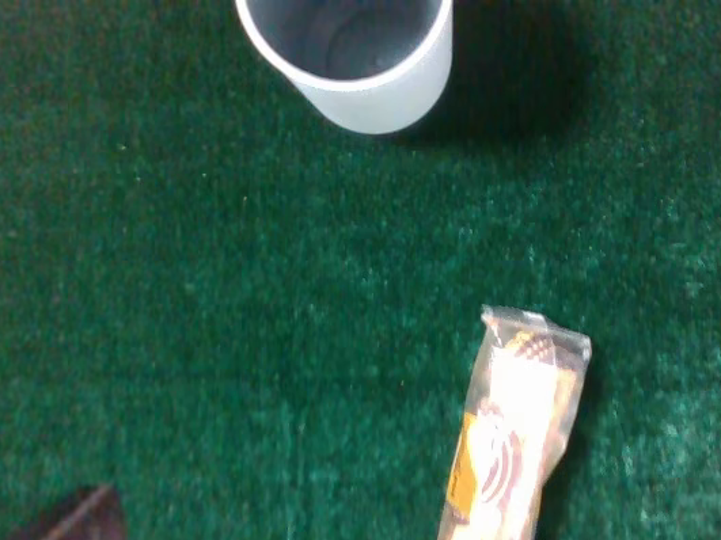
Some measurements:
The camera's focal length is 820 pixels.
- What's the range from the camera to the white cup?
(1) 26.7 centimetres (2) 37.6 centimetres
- 2
